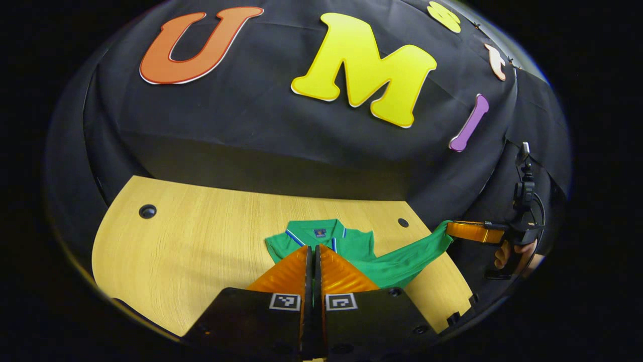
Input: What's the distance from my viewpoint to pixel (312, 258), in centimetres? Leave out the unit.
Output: 11.3
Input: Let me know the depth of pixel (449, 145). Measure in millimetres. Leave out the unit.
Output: 420
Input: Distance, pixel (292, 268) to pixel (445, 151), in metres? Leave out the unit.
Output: 0.617
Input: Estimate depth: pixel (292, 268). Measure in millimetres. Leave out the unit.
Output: 94
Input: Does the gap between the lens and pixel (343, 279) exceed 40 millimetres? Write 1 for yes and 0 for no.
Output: 1
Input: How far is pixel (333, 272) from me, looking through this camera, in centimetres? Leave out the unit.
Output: 9.0
